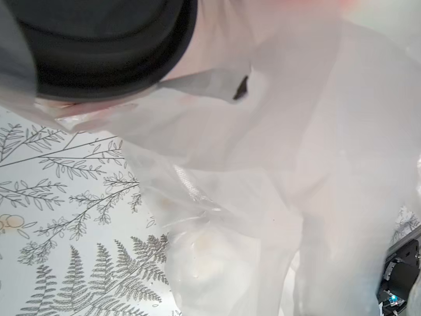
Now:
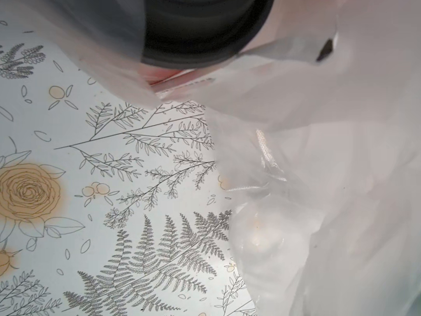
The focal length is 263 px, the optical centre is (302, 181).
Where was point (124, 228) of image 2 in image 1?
[45, 263]
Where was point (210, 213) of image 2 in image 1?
[151, 236]
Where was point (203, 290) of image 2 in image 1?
out of view
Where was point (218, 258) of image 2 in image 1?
[162, 283]
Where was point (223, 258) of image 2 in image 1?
[167, 282]
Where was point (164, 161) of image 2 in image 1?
[92, 185]
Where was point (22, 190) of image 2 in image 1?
out of view
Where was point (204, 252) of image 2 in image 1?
[146, 278]
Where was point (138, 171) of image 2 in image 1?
[60, 197]
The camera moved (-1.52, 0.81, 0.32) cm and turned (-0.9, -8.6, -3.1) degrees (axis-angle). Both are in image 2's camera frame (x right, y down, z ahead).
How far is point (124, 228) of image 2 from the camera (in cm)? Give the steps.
Same point in image 1: (45, 263)
Lens distortion: small, but non-square pixels can throw off triangulation
Depth ≈ 24.3 cm
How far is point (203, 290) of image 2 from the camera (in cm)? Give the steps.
Same point in image 1: out of view, so can't triangulate
Depth ≈ 28.8 cm
